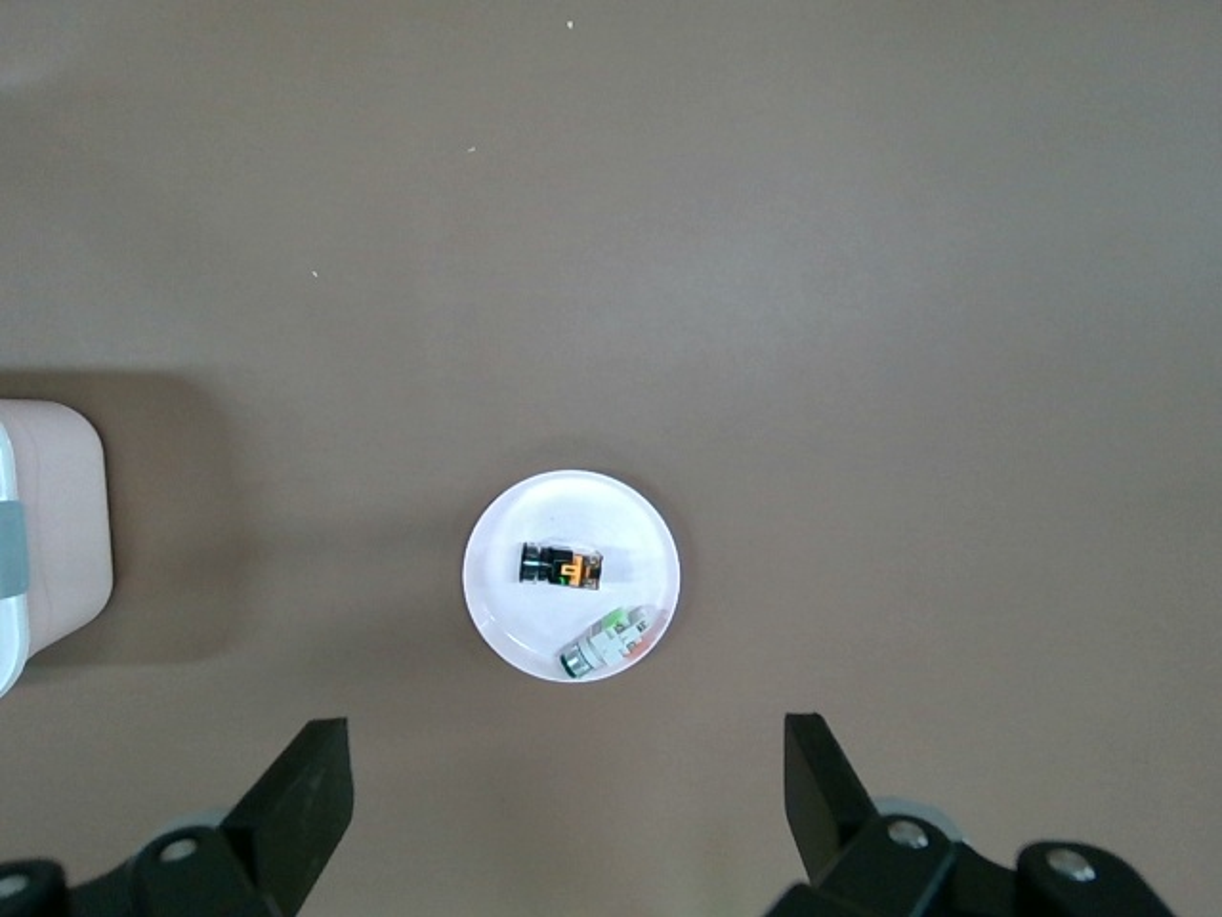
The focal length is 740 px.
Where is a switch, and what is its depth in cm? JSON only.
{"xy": [564, 566], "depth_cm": 60.8}
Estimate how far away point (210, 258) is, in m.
0.621
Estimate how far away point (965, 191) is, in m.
0.613
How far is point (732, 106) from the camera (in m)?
0.607
